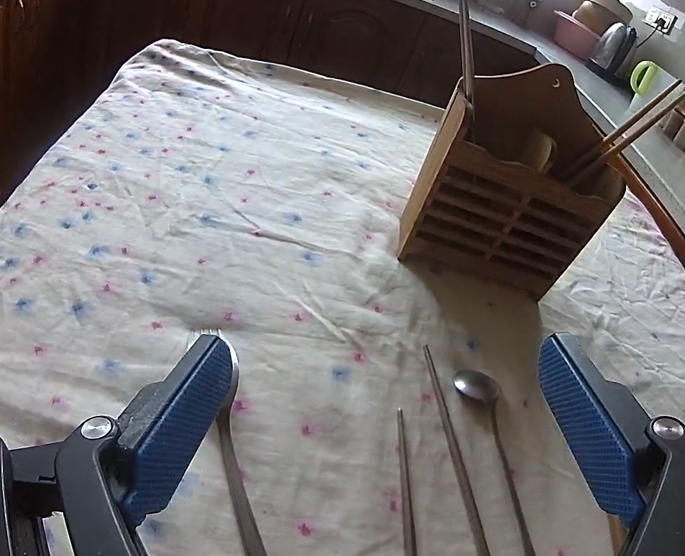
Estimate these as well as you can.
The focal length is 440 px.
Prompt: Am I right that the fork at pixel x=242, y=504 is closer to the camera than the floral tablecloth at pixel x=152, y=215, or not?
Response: Yes.

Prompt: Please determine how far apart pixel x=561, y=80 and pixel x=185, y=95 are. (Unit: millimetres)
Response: 381 millimetres.

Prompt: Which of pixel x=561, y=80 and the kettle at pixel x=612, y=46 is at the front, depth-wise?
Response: Pixel x=561, y=80.

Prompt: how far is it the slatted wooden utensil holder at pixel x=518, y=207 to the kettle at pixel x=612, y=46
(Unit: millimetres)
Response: 1355 millimetres.

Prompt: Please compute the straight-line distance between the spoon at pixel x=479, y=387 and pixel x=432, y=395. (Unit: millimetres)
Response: 35 millimetres.

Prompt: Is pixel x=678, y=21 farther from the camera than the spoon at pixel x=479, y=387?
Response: Yes.

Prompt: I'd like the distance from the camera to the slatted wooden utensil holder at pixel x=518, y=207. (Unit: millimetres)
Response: 313 millimetres.

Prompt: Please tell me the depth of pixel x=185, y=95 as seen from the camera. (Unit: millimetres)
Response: 439 millimetres.

